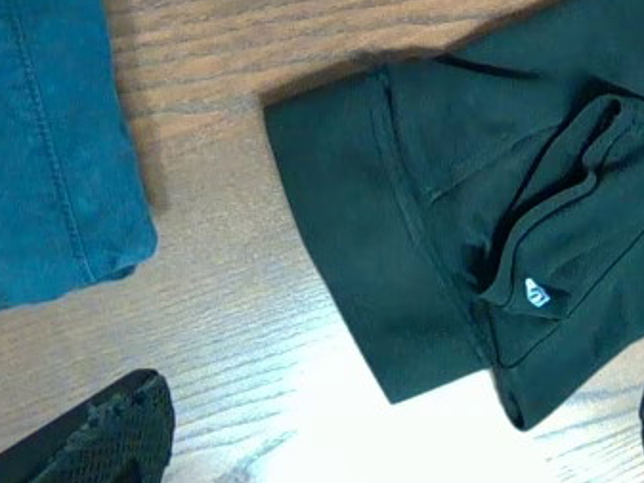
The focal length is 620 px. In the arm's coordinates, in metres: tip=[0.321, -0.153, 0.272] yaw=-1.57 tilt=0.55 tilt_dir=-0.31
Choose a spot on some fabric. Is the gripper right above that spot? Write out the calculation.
Fabric: pixel (543, 178)
Where the gripper would land: (320, 264)
Offset right in the image: about 0.131 m
Offset up in the image: about 0.052 m
Image right, in the arm's axes = (cos(yaw), sin(yaw)) = (cos(-1.57), sin(-1.57)) = (0.001, -1.000)
Image up, in the arm's axes = (-sin(yaw), cos(yaw)) = (1.000, 0.001)
Move = offset right * image right + offset up * image up = 0.131 * (0.001, -1.000) + 0.052 * (1.000, 0.001) = (0.052, -0.131) m
Goal = tip + move = (0.321, -0.153) + (0.052, -0.131) = (0.373, -0.284) m
Length of the move = sqrt(0.052^2 + (-0.131)^2) = 0.141 m
Lined up (within 0.02 m)? 0.141 >= 0.02, so no
